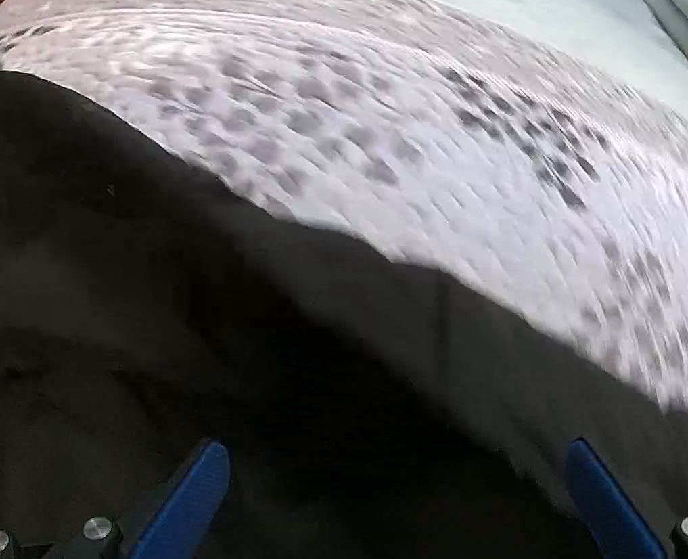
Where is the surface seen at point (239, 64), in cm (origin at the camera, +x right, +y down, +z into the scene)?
(-9.0, -17.8, 30.6)

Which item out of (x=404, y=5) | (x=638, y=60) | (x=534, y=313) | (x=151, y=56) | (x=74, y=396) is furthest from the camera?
(x=638, y=60)

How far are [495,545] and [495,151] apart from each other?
0.288 meters

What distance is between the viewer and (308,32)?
13.58 inches

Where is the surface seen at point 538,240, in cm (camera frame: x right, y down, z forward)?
(14.0, -3.1, 28.1)

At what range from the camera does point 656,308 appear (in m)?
0.276

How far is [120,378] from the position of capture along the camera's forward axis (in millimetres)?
195

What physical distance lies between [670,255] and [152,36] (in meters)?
0.528

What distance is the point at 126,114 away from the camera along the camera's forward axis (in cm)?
26.4

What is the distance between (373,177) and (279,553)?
234 millimetres

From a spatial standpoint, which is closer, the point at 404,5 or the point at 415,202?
the point at 415,202

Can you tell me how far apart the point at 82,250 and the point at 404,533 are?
0.240m

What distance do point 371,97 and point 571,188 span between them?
0.185 m

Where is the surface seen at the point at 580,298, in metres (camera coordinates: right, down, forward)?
(0.169, 0.011, 0.265)

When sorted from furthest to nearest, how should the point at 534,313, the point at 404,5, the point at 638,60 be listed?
the point at 638,60 → the point at 404,5 → the point at 534,313

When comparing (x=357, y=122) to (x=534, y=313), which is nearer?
(x=534, y=313)

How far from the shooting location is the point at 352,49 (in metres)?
0.343

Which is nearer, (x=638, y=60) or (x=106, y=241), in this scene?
(x=106, y=241)

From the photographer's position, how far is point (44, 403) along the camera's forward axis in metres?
0.179

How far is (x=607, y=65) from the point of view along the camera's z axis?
46.3 centimetres

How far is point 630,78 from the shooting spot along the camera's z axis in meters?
0.464

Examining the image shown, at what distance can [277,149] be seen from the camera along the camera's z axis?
0.271 metres

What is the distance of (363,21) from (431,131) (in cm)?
17.3
